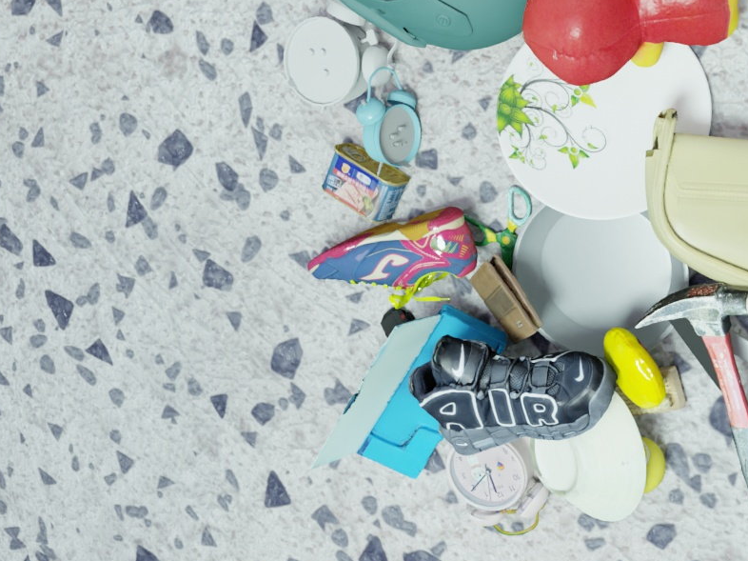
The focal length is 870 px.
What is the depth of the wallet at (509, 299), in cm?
101.2
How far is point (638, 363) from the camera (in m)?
0.909
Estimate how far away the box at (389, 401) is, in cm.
107.2
